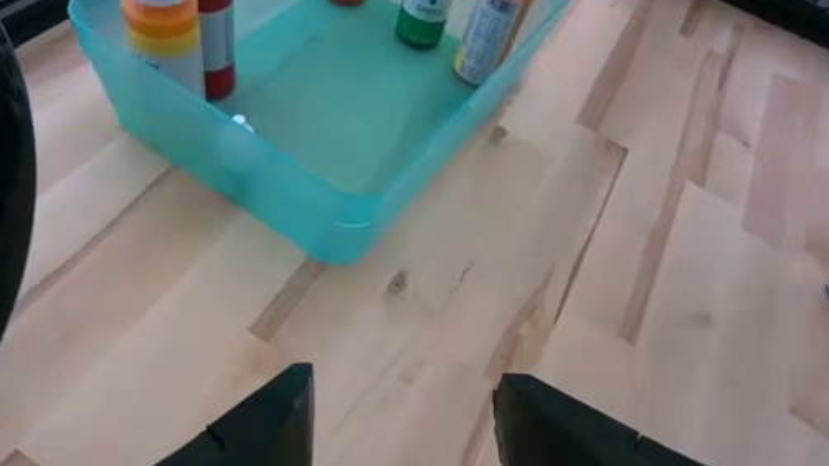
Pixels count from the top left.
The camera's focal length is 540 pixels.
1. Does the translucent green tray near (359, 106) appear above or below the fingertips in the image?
Above
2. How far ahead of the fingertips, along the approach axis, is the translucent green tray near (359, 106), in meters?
0.274
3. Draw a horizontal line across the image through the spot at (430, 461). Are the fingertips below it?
No
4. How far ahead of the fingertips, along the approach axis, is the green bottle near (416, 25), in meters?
0.320
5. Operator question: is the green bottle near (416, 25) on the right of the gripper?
Yes
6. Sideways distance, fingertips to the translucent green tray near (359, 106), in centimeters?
1.2 to the left
